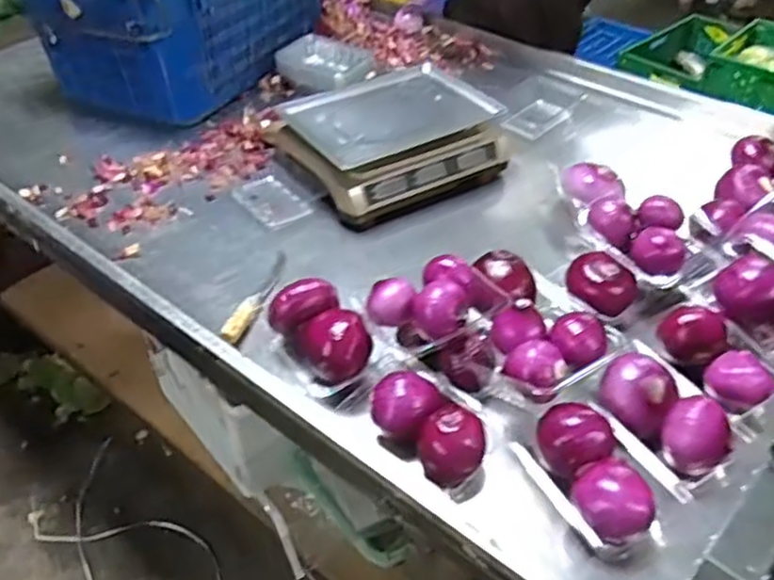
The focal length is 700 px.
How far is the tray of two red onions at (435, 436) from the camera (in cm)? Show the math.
Opposite edges: (381, 378), (477, 470)
Real size: about 13.8 cm
Size in the image = sqrt((477 - 381)^2 + (470 - 378)^2) = 133 px
Depth = focal length * real size / size in the image = 700 * 13.8 / 133 = 72.6 cm
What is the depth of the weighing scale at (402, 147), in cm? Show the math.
Opposite edges: (300, 167), (506, 108)
Real size: about 32.7 cm
Size in the image = sqrt((506 - 300)^2 + (167 - 108)^2) = 214 px
Depth = focal length * real size / size in the image = 700 * 32.7 / 214 = 107.0 cm
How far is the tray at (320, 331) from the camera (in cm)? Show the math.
Opposite edges: (288, 284), (352, 384)
Real size: about 13.5 cm
Size in the image = sqrt((352 - 288)^2 + (384 - 284)^2) = 119 px
Depth = focal length * real size / size in the image = 700 * 13.5 / 119 = 79.4 cm
